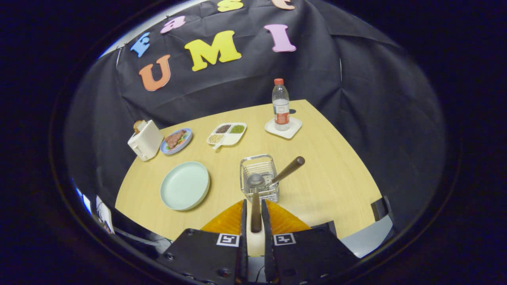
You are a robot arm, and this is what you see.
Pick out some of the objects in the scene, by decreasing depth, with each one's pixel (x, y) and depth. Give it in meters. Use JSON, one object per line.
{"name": "blue oval plate", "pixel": [187, 137], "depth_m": 0.586}
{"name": "cooked meat", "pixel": [171, 140], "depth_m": 0.586}
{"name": "white divided dish", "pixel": [295, 124], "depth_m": 0.520}
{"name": "white divided dish", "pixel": [228, 139], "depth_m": 0.518}
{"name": "plastic bottle", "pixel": [280, 98], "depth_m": 0.406}
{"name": "light green plate", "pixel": [187, 185], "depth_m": 0.365}
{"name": "metal wire basket", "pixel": [263, 165], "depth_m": 0.308}

